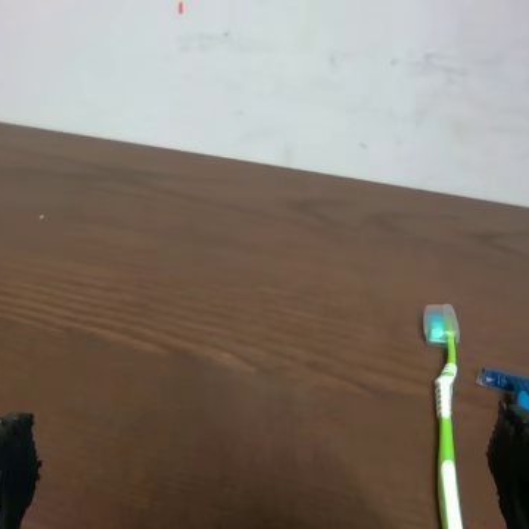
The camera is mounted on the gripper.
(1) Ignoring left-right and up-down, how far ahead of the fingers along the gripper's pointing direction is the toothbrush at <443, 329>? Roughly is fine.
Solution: 0.23 m ahead.
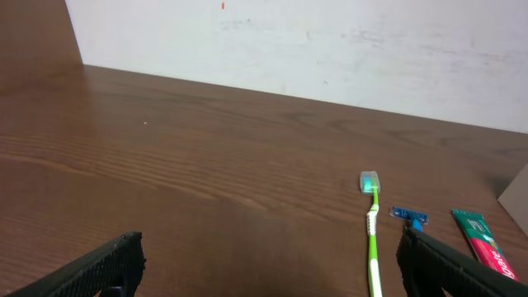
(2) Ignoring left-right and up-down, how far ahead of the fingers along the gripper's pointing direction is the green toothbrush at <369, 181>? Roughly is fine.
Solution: 0.23 m ahead.
